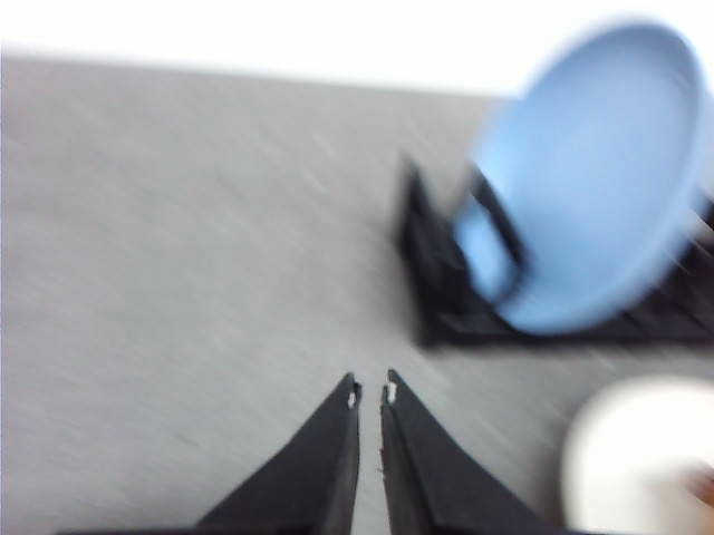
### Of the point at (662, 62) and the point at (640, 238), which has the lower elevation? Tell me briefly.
Of the point at (662, 62) and the point at (640, 238), the point at (640, 238) is lower.

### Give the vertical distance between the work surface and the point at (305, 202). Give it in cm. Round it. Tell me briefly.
Relative to the work surface, the height of the point at (305, 202) is 0 centimetres.

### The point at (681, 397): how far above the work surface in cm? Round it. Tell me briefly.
Measured up from the work surface, the point at (681, 397) is at 2 centimetres.

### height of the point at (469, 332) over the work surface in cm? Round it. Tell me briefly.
Relative to the work surface, the height of the point at (469, 332) is 2 centimetres.

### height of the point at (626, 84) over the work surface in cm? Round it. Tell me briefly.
Measured up from the work surface, the point at (626, 84) is at 16 centimetres.

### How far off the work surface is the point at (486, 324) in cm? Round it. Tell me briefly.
The point at (486, 324) is 2 centimetres above the work surface.

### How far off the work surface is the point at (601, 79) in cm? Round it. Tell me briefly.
The point at (601, 79) is 15 centimetres above the work surface.

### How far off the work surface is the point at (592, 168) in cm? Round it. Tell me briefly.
Measured up from the work surface, the point at (592, 168) is at 11 centimetres.

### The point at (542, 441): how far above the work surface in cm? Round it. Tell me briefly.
The point at (542, 441) is 0 centimetres above the work surface.

